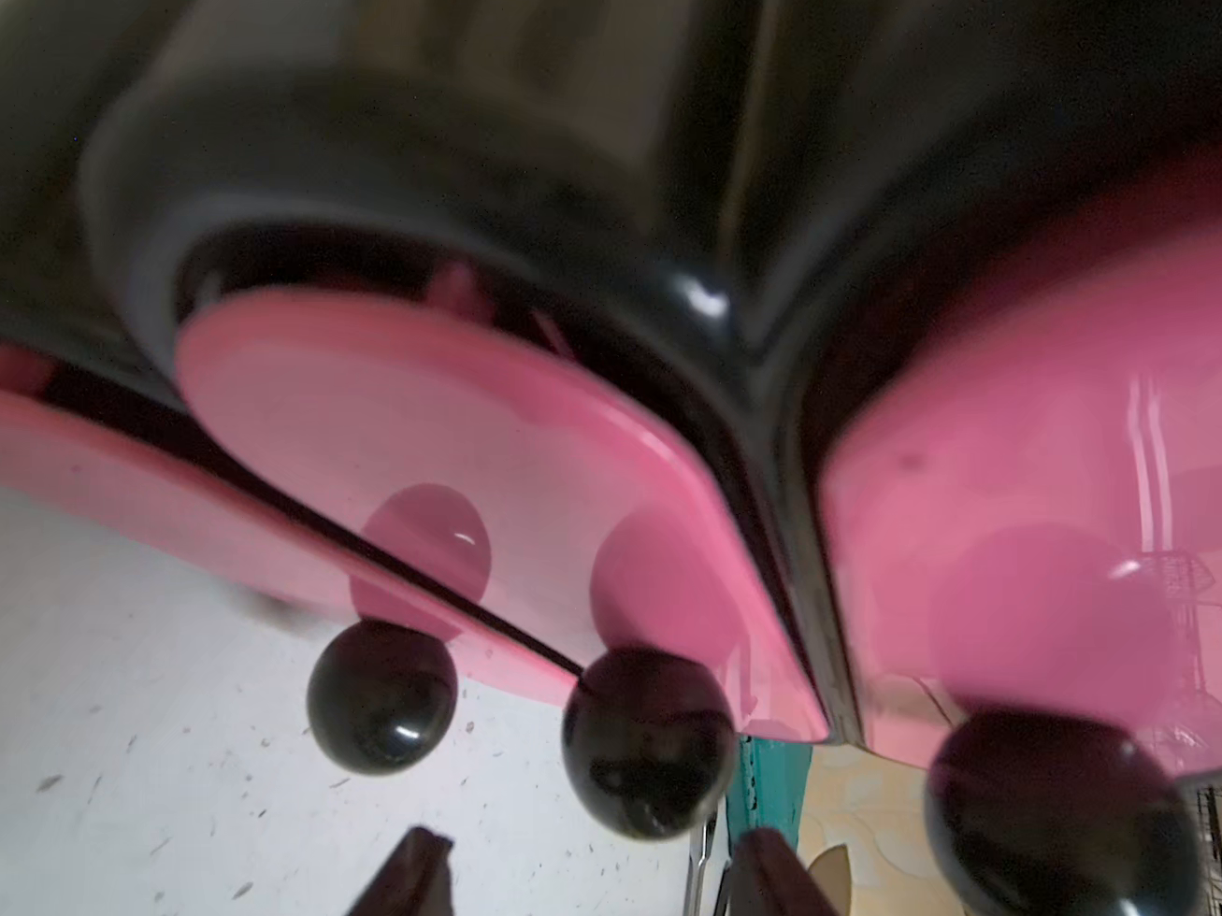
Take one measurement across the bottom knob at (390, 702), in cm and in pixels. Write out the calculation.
Physical size: about 2.8 cm
Endpoints: (311, 678), (450, 721)
Apparent size = sqrt((450 - 311)^2 + (721 - 678)^2) = 145 px
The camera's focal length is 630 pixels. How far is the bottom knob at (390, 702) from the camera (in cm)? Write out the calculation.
Distance from the camera = focal length * physical size / apparent size = 630 * 2.8 / 145 = 12.2 cm
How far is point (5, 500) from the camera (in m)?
0.103
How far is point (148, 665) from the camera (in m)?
0.123
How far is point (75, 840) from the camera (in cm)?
11.3
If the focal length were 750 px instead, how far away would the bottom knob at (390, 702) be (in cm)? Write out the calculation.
Distance from the camera = focal length * physical size / apparent size = 750 * 2.8 / 145 = 14.5 cm
